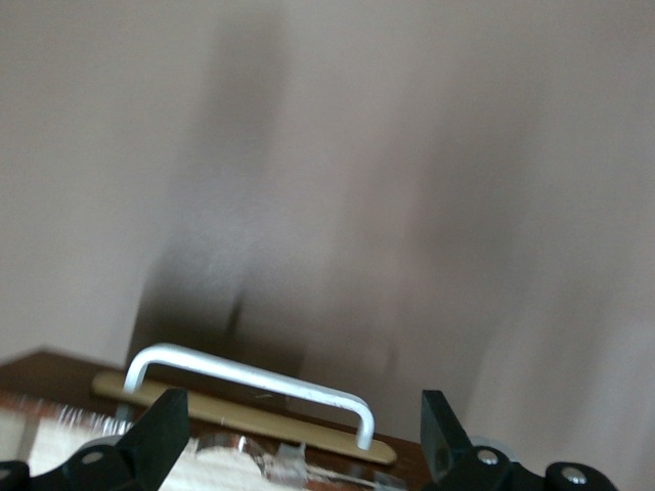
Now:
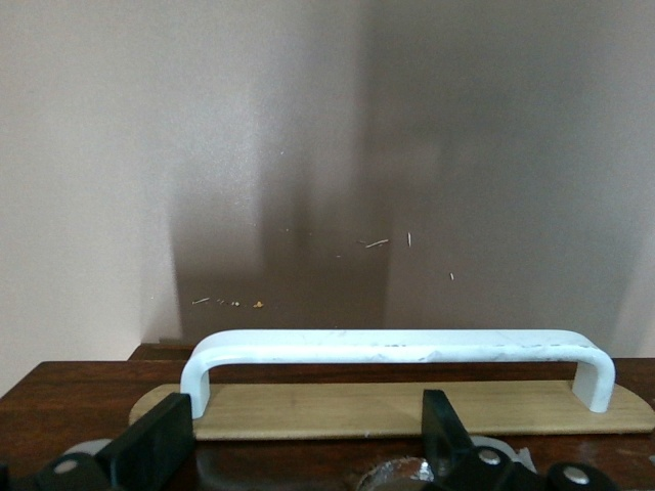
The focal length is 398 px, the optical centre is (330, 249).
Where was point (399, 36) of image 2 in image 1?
[297, 270]
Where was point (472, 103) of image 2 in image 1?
[340, 318]
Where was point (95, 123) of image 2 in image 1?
[93, 285]
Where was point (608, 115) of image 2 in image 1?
[430, 340]
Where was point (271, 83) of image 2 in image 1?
[212, 283]
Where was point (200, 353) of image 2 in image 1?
moved
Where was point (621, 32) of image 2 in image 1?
[436, 292]
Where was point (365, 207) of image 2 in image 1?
hidden
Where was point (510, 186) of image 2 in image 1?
[362, 376]
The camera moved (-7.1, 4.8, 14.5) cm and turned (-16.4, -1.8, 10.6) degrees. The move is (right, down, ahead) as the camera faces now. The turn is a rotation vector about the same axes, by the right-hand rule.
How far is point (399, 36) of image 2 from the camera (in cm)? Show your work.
In image 1: (297, 270)
Lens distortion: small
Corrected for the turn = (297, 270) rotated by (16.4, 1.8, -10.6) degrees = (303, 160)
Disparity in y = 160 - 36 = 124 px
Pixels from centre = 160 - 249 = -89 px
Depth = (focal length × move down - pixels from centre × move ahead) / disparity = (398 × 4.8 - (-89) × 14.5) / 124 = (1910.4 - (-1290.5)) / 124 = 3200.9 / 124 = 25.8 cm
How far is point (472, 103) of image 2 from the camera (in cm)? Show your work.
In image 1: (340, 318)
Lens distortion: small
Corrected for the turn = (340, 318) rotated by (16.4, 1.8, -10.6) degrees = (354, 200)
Disparity in x = 354 - 472 = -118 px
Pixels from centre = 354 - 330 = 24 px
Depth = (focal length × move right - pixels from centre × move ahead) / disparity = (398 × (-7.1) - 24 × 14.5) / (-118) = (-2825.8 - 348) / (-118) = -3173.8 / (-118) = 26.9 cm
